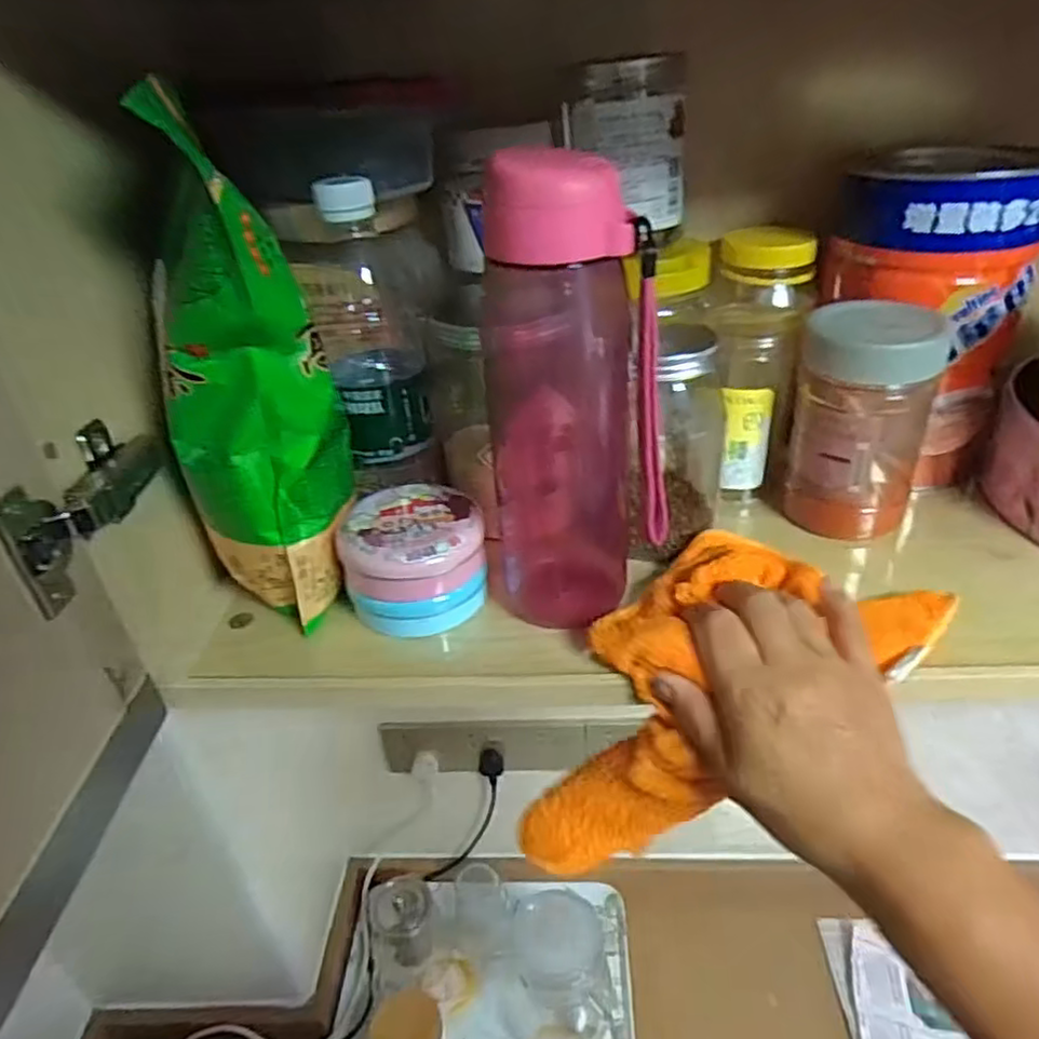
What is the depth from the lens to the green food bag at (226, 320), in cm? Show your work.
Edge pixels: (137, 82), (318, 619)
Real span parallel to the image plane ≈ 28.9 cm
Span in pixels = √((318 - 137)² + (619 - 82)²) = 567 px
Focal length ≈ 720 px
Depth = focal length · real span / span in pixels = 720 · 28.9 / 567 = 36.7 cm
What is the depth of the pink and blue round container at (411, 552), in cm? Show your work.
Edge pixels: (411, 484), (411, 638)
Real span parallel to the image plane ≈ 9.2 cm
Span in pixels = 638 - 484 = 154 px
Depth = focal length · real span / span in pixels = 720 · 9.2 / 154 = 43.0 cm
